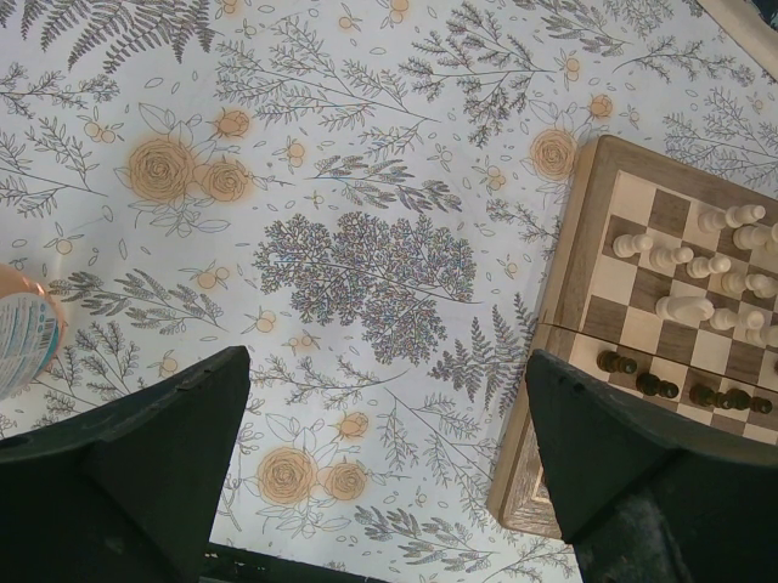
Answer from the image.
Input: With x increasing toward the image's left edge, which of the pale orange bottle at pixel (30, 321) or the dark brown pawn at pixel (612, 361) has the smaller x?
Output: the dark brown pawn
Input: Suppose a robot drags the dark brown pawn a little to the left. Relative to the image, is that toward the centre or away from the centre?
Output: toward the centre
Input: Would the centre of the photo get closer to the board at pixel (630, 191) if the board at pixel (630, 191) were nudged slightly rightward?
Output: no
